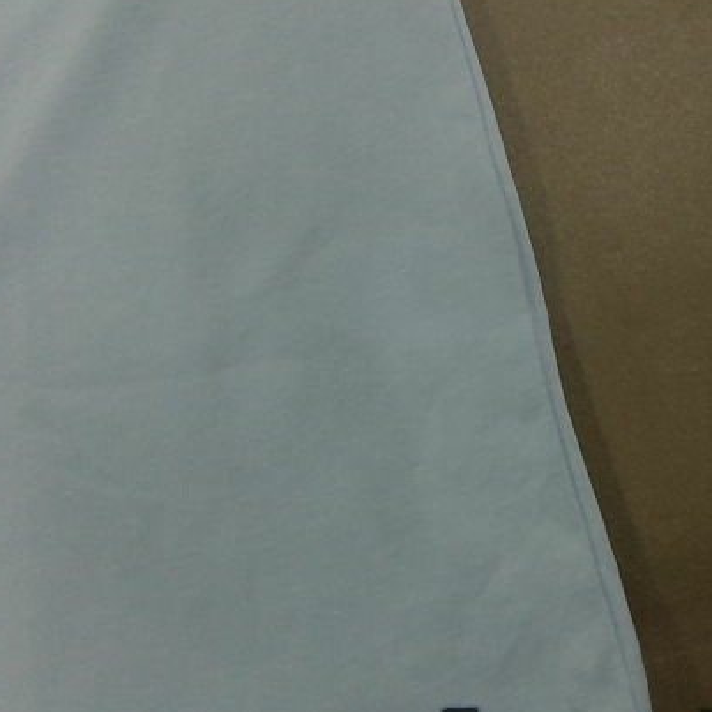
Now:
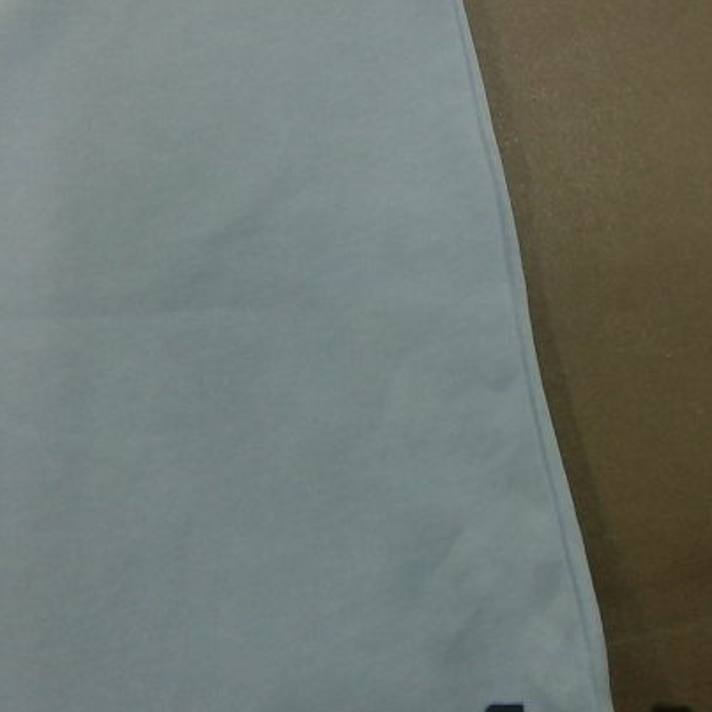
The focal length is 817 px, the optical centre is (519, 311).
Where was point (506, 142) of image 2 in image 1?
[521, 168]
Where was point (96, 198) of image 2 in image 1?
[150, 267]
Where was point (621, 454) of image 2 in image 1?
[650, 475]
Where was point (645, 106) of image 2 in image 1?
[658, 114]
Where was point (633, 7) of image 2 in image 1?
[641, 11]
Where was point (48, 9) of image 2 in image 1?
[94, 89]
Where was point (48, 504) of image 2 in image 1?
[133, 556]
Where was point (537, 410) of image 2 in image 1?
[566, 437]
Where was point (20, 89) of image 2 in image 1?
[76, 169]
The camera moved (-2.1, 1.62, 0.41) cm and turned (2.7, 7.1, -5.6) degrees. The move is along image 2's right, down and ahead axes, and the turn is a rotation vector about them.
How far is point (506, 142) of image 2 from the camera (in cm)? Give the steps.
Same point in image 1: (521, 168)
Lens distortion: small
Corrected for the turn = (521, 168) rotated by (-2.7, -7.1, 5.6) degrees = (432, 203)
Disparity in x = 432 − 506 = -74 px
Pixels from centre = 432 − 519 = -87 px
Depth = (focal length × move right − pixels from centre × move ahead) ÷ disparity = (817 × (-2.1) − (-87) × 0.41) ÷ (-74) = (-1715.7 − (-35.67)) ÷ (-74) = -1680.03 ÷ (-74) = 22.7 cm
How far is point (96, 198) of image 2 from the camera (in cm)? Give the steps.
Same point in image 1: (150, 267)
Lens distortion: small
Corrected for the turn = (150, 267) rotated by (-2.7, -7.1, 5.6) degrees = (26, 261)
Disparity in x = 26 − 96 = -70 px
Pixels from centre = 26 − 519 = -493 px
Depth = (focal length × move right − pixels from centre × move ahead) ÷ disparity = (817 × (-2.1) − (-493) × 0.41) ÷ (-70) = (-1715.7 − (-202.13)) ÷ (-70) = -1513.57 ÷ (-70) = 21.6 cm
